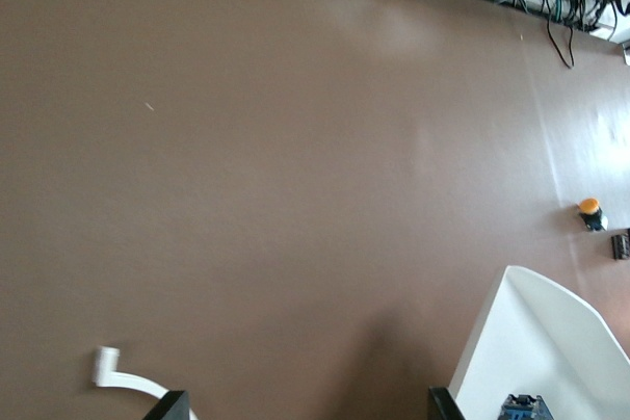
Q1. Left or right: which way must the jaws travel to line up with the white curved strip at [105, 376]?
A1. left

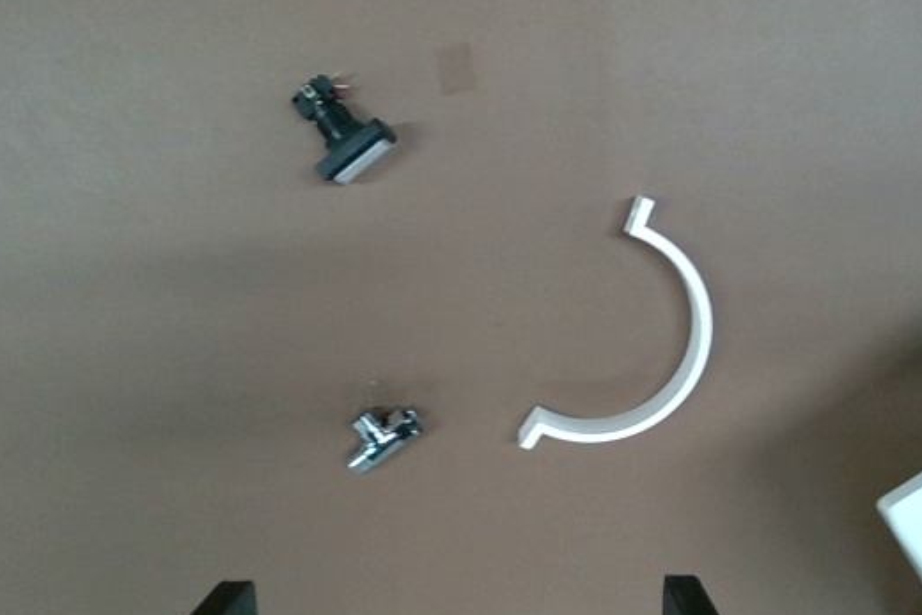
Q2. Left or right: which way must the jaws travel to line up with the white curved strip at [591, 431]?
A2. right

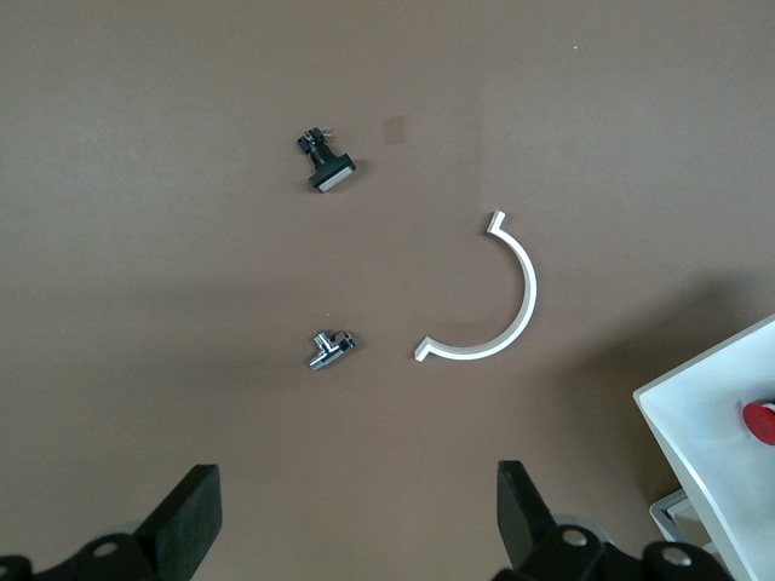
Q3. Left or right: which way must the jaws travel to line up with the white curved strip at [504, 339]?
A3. right

